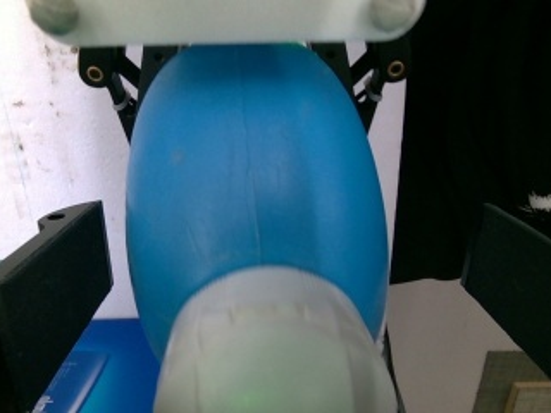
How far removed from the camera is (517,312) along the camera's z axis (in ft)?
0.279

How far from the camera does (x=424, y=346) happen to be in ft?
3.946

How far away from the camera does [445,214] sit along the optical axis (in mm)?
412

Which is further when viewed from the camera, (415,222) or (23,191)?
(415,222)

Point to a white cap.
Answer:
(272,345)

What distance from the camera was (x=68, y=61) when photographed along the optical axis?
25.7 cm

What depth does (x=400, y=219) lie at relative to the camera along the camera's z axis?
423 mm

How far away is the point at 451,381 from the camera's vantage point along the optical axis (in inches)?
49.91

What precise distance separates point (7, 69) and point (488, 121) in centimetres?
41.2

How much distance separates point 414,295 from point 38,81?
109.5cm

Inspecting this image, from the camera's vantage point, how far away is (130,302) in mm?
317

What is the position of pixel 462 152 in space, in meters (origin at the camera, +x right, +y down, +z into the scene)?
(0.187, -0.055, 0.386)

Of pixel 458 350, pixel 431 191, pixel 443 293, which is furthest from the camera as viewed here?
pixel 458 350

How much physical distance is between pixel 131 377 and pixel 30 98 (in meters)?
0.214

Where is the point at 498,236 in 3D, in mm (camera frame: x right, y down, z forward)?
(51, 7, 89)

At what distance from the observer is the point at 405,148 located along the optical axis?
0.401 meters

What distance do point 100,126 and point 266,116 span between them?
0.229 m

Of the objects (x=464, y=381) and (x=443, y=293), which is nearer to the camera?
(x=443, y=293)
